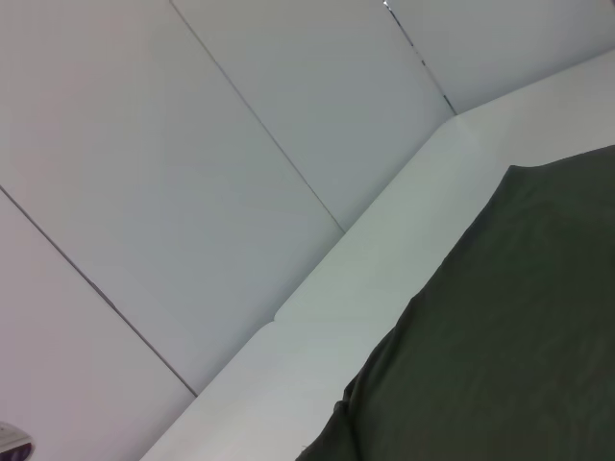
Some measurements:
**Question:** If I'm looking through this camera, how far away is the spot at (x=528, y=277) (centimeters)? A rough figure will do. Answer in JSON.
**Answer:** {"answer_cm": 56}

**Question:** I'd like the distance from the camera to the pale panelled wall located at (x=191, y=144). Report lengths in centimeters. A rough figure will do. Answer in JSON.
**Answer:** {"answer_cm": 93}

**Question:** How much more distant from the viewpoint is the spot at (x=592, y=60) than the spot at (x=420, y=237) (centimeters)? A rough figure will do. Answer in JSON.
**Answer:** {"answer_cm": 13}

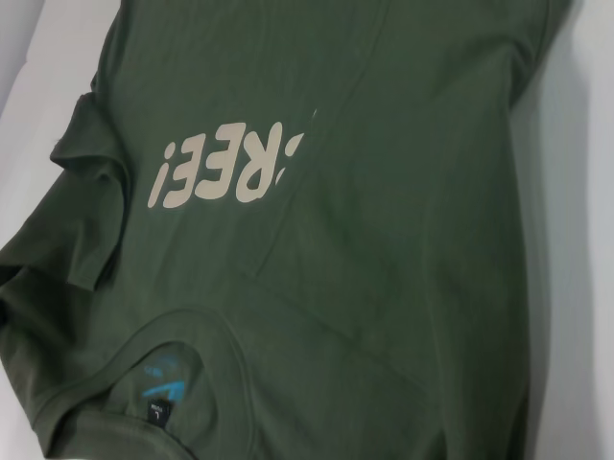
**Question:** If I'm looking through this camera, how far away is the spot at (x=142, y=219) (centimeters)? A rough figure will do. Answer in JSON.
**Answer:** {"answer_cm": 44}

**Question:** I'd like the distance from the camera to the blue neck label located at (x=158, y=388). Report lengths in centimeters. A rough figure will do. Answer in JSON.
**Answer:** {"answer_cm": 36}

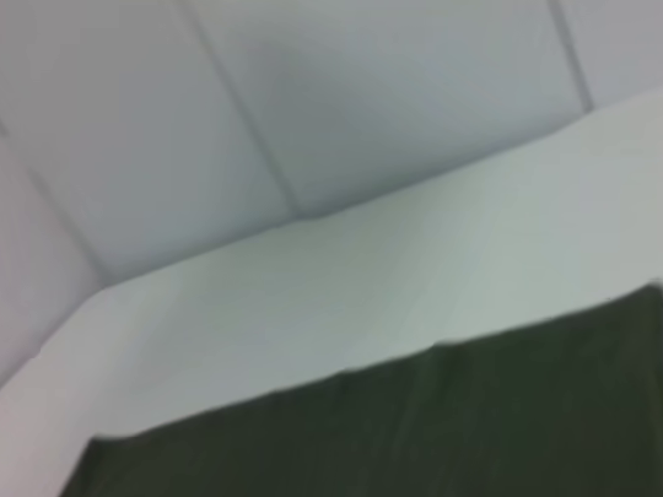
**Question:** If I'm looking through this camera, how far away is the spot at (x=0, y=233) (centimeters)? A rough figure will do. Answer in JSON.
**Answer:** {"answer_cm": 106}

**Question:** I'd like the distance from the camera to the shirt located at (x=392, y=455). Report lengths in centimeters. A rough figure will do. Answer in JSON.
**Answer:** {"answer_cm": 50}

